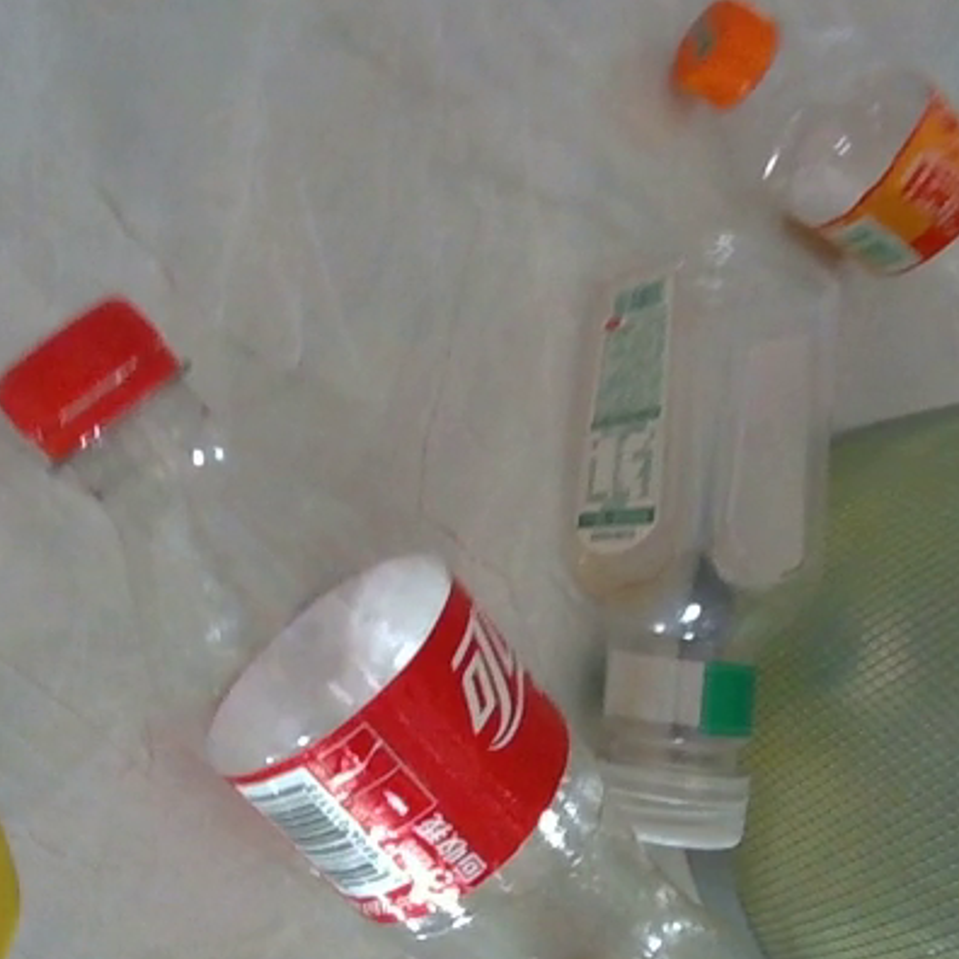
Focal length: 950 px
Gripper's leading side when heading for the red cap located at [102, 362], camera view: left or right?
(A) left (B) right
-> A
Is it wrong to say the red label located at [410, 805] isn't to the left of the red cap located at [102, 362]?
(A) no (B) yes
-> A
